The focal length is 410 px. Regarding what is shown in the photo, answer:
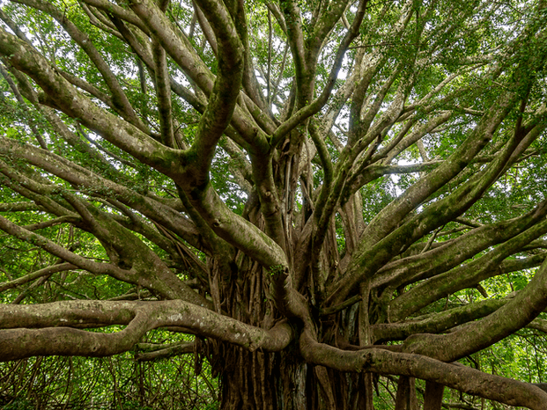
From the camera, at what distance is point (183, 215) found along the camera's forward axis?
5.59 meters

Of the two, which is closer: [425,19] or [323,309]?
[425,19]

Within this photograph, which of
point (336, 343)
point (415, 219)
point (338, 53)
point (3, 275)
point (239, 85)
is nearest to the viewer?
point (239, 85)

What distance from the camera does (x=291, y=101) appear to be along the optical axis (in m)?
5.71

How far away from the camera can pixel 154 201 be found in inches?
205

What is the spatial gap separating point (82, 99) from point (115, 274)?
2545mm

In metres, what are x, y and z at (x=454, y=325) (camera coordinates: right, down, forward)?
(2.16, 1.44, 4.61)

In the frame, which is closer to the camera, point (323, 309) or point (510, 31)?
point (510, 31)

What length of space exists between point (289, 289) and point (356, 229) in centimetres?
221

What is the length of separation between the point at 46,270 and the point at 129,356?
246 centimetres

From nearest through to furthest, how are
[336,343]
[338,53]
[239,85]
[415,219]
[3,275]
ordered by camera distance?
[239,85] → [338,53] → [415,219] → [336,343] → [3,275]

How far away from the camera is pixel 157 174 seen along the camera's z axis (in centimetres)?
537

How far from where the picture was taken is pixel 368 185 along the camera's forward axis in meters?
7.75

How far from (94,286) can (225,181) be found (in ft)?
9.13

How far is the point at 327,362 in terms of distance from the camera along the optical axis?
4127 millimetres

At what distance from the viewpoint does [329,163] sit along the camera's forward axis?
475 cm

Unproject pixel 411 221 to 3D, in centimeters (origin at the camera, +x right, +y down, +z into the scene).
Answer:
(149, 18, 424)

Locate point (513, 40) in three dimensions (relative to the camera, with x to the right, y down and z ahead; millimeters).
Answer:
(2048, -1397, 3316)

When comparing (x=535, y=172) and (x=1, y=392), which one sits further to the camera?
(x=1, y=392)

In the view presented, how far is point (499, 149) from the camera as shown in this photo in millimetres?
4657

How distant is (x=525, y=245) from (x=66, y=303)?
4.46 metres

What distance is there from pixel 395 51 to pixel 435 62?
45cm

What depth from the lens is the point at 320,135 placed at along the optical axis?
4.73 metres
